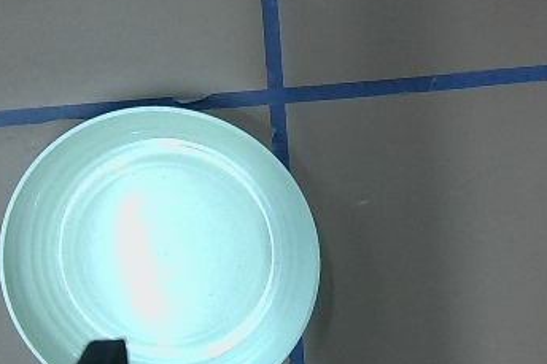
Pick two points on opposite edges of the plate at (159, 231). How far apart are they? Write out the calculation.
Actual size ≈ 19.8 cm
Opposite edges: (13, 196), (307, 318)
Apparent size = sqrt((307 - 13)^2 + (318 - 196)^2) = 318 px
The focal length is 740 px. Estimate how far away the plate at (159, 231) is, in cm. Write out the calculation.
Distance = focal length * actual size / apparent size = 740 * 19.8 / 318 = 46.1 cm
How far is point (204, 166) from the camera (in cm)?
46.9
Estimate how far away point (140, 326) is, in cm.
48.9
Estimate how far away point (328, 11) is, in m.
0.460
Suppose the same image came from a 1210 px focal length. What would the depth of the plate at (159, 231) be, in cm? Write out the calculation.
Distance = focal length * actual size / apparent size = 1210 * 19.8 / 318 = 75.3 cm
